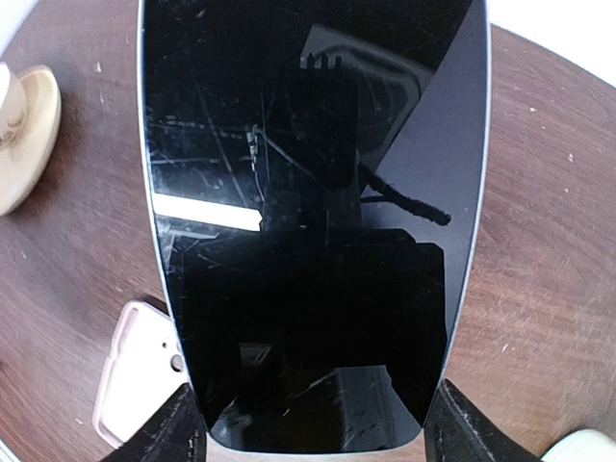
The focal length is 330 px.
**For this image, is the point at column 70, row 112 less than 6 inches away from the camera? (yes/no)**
no

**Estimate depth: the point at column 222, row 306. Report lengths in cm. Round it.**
7 centimeters

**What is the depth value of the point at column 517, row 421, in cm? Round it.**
21 centimeters

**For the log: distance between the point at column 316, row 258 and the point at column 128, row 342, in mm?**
254 millimeters

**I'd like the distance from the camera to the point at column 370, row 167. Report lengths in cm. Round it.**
7 centimeters

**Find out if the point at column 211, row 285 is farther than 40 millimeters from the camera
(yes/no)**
yes

